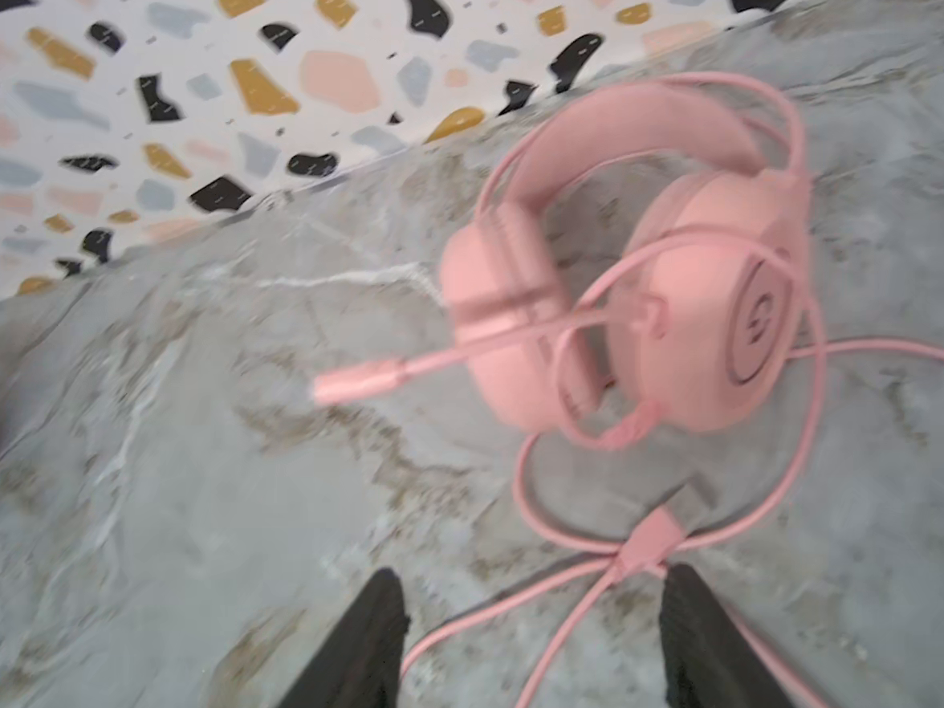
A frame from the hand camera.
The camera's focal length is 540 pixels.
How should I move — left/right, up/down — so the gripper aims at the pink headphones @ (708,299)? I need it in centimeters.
Right 6.1 cm; up 0.1 cm.
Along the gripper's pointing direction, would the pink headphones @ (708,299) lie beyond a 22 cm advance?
No.
